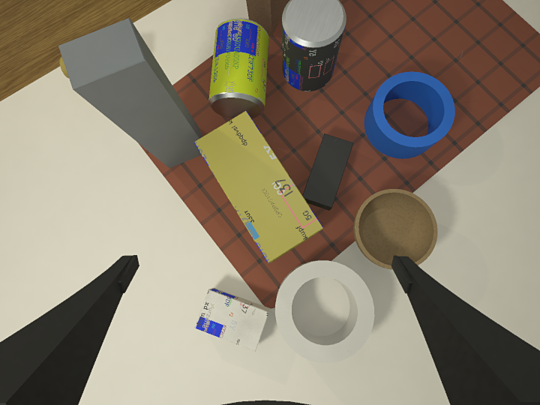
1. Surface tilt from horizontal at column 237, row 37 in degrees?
0 deg
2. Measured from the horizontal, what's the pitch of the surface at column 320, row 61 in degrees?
90 deg
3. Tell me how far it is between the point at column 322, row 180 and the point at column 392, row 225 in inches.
4.3 inches
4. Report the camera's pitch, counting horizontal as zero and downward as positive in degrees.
80 deg
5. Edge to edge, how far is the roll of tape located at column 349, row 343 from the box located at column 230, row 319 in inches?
0.3 inches
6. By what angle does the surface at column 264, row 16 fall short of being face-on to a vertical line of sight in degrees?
90 deg
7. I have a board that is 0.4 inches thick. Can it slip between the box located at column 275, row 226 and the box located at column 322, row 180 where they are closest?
No
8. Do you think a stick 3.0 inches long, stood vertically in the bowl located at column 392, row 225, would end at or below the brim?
No
